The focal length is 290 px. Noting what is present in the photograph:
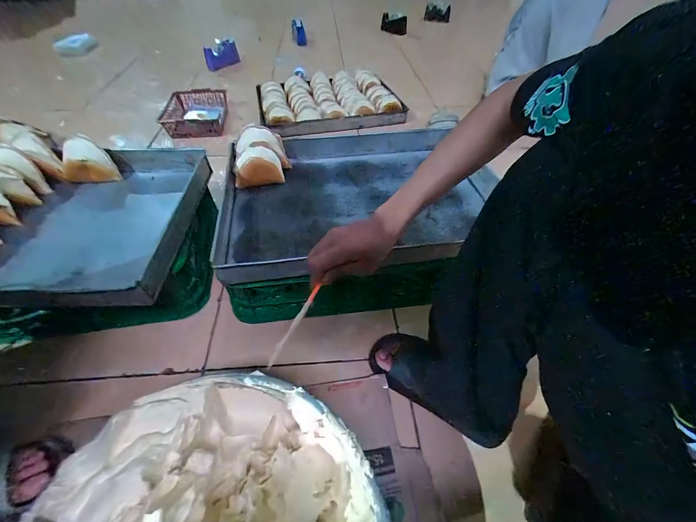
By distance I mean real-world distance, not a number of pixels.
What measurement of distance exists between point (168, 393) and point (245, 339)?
0.26 meters

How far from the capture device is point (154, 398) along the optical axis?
37.7 cm

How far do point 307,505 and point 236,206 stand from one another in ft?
1.85

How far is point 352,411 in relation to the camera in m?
0.53

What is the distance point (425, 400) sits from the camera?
1.744 feet

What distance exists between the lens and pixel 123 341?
1.973 ft

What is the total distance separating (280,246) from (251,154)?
25.3 centimetres

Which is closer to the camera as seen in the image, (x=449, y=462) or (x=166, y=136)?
(x=449, y=462)

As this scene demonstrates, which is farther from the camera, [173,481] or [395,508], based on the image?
[395,508]

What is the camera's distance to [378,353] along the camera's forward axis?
583mm

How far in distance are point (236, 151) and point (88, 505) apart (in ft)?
2.23

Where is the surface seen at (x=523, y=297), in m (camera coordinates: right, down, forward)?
(0.251, 0.052, 0.418)

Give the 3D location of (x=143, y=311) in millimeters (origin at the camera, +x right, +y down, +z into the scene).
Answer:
(-433, 106, 618)

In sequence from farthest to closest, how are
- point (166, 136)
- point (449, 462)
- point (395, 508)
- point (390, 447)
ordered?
point (166, 136)
point (449, 462)
point (390, 447)
point (395, 508)

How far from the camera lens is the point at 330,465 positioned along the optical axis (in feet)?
1.31

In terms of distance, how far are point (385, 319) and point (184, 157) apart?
0.64m

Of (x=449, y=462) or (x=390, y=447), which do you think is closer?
(x=390, y=447)

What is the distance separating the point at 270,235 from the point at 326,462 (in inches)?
16.26

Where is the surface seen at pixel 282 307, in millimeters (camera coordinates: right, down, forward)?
(-144, 101, 637)

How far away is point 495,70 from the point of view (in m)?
1.29

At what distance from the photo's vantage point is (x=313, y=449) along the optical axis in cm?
40.0

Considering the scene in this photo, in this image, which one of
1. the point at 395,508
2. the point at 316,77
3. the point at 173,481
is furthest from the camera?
the point at 316,77

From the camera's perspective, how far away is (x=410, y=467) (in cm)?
48.9
